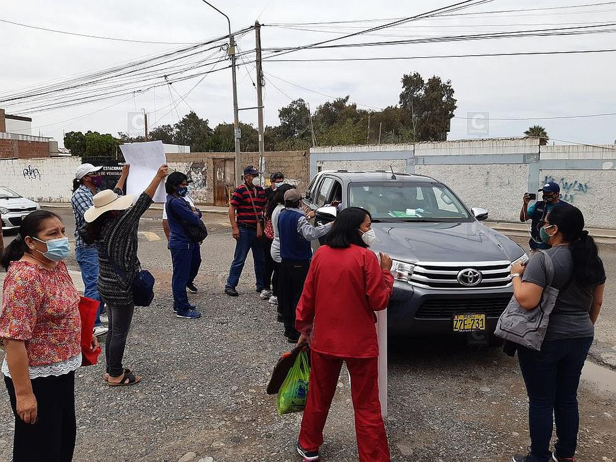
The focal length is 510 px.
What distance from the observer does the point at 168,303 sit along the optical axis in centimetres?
707

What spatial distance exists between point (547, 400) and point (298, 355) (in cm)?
156

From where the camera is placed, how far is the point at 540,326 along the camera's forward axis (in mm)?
2904

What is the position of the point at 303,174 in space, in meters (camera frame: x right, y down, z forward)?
(-0.20, -2.37, 21.48)

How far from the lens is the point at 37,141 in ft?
140

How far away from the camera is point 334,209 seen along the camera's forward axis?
5039 mm

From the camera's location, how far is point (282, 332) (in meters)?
5.86

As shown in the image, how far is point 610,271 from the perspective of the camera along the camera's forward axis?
934 cm

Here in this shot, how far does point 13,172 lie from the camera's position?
91.8ft

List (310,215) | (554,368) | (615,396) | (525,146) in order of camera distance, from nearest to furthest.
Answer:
1. (554,368)
2. (615,396)
3. (310,215)
4. (525,146)

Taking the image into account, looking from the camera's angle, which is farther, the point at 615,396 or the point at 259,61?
the point at 259,61

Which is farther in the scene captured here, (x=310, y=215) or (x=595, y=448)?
(x=310, y=215)

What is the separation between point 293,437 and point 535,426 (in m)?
1.59

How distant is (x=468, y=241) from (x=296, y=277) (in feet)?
5.96

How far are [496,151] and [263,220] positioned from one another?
1268 centimetres

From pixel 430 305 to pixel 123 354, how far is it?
300 cm

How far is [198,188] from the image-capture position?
75.9 ft

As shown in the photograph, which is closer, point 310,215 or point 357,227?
point 357,227

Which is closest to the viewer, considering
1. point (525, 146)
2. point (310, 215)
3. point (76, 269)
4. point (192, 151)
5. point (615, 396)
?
point (615, 396)

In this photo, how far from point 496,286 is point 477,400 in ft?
3.36

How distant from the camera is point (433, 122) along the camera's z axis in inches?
1892

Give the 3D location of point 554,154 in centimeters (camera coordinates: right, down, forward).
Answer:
(787, -245, 1639)

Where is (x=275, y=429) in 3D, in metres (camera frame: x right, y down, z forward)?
(-0.24, 1.44, 3.71)
